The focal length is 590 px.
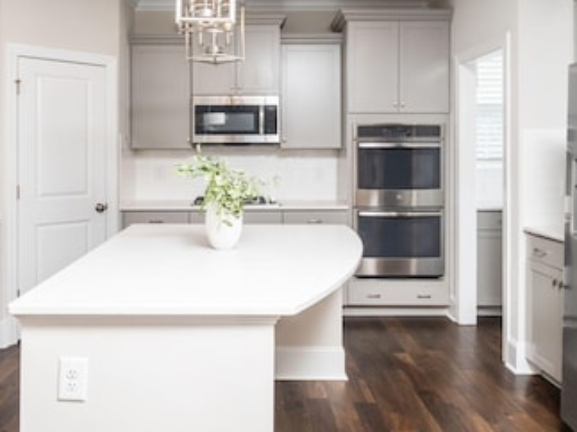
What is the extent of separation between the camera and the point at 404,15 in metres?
4.66

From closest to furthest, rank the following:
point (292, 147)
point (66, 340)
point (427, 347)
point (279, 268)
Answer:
point (66, 340), point (279, 268), point (427, 347), point (292, 147)

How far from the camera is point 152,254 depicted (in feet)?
8.00

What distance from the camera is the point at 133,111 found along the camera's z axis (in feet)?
15.9

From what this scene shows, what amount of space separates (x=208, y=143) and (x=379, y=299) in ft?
6.15

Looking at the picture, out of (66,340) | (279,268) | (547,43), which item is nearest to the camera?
(66,340)

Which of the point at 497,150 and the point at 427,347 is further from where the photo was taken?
the point at 497,150

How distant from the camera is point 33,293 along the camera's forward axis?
5.74ft

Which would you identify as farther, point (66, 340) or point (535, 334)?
point (535, 334)

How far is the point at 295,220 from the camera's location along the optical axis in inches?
187

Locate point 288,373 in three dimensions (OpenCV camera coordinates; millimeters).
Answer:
(-10, 887, 3506)

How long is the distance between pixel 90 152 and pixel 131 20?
4.41ft

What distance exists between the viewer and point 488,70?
5294 millimetres

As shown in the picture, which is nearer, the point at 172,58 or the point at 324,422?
the point at 324,422

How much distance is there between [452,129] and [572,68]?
1968 mm

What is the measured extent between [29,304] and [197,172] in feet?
3.25

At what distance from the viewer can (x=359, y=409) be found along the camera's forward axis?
3.18 m

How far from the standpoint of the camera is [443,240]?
483 cm

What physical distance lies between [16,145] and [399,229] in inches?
115

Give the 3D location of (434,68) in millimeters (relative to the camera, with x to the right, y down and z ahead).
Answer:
(1162, -1188, 4737)

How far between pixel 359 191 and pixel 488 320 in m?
1.44

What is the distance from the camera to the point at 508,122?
149 inches

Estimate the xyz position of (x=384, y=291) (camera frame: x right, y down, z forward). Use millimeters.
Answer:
(751, 581, 4852)
